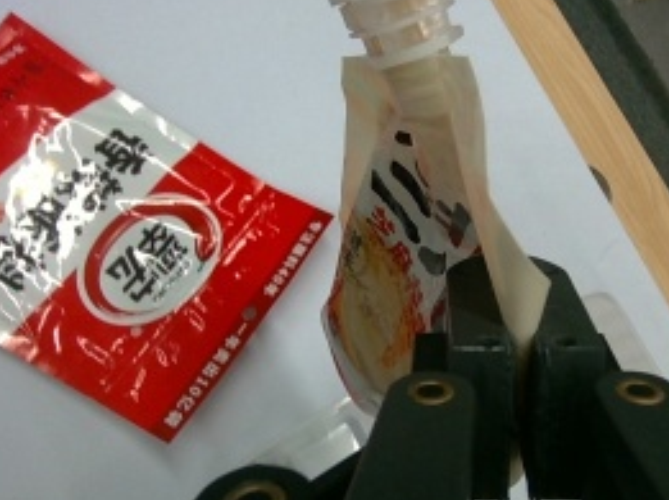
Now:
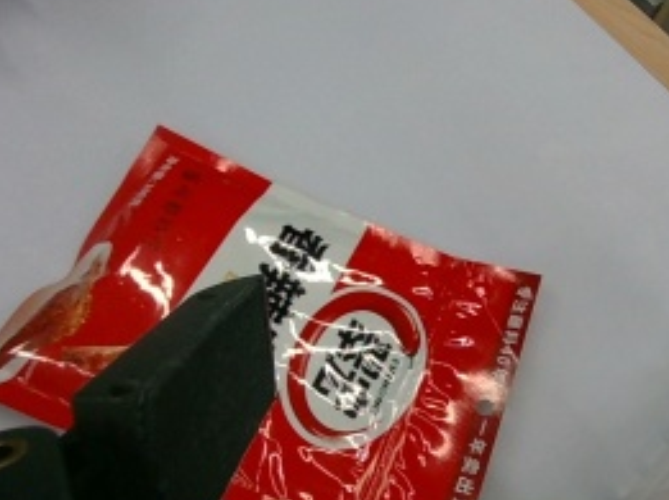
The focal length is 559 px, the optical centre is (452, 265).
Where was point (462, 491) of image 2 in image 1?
[208, 373]
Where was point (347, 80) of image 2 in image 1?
[217, 3]
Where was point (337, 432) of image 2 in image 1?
[118, 309]
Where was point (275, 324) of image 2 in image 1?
[85, 212]
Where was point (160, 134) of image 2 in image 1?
[11, 21]
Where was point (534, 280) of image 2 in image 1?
[326, 218]
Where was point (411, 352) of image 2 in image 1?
[204, 257]
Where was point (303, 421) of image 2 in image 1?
[91, 295]
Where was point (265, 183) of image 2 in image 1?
[108, 87]
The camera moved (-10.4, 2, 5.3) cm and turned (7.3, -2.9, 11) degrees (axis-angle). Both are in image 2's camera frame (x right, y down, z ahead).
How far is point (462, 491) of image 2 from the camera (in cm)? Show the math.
In image 1: (208, 373)
Lens distortion: small
Without the rotation = (208, 373) rotated by (-7.3, 2.9, -11) degrees = (264, 489)
Disparity in x = 264 - 462 = -198 px
Pixels from centre = 264 - 452 = -188 px
Depth = (focal length × move right - pixels from centre × move ahead) / disparity = (559 × (-10.4) - (-188) × 5.3) / (-198) = (-5813.6 - (-996.4)) / (-198) = -4817.2 / (-198) = 24.3 cm
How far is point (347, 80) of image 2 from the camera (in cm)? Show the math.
In image 1: (217, 3)
Lens distortion: small
Without the rotation = (217, 3) rotated by (-7.3, 2.9, -11) degrees = (223, 132)
Disparity in x = 223 - 347 = -124 px
Pixels from centre = 223 - 452 = -229 px
Depth = (focal length × move right - pixels from centre × move ahead) / disparity = (559 × (-10.4) - (-229) × 5.3) / (-124) = (-5813.6 - (-1213.7)) / (-124) = -4599.9 / (-124) = 37.1 cm
